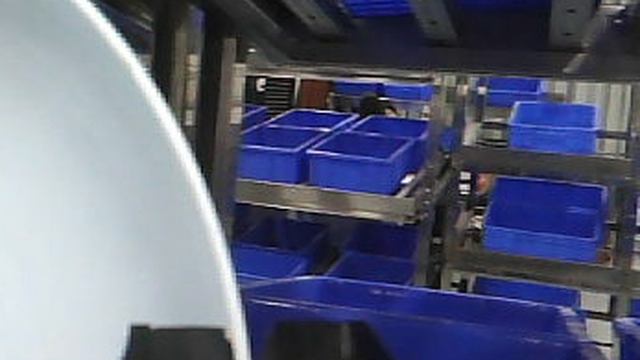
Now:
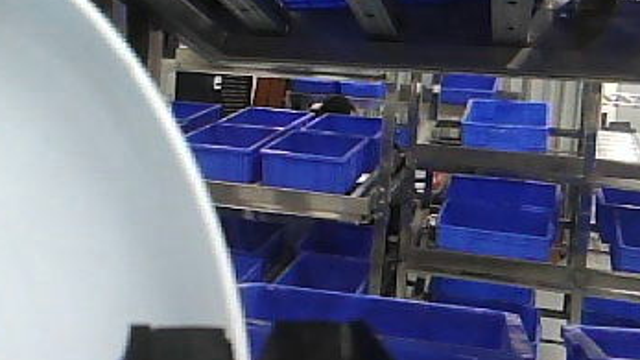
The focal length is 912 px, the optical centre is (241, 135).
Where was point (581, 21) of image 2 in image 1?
[636, 27]
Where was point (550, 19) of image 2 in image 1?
[605, 25]
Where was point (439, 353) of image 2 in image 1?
[506, 338]
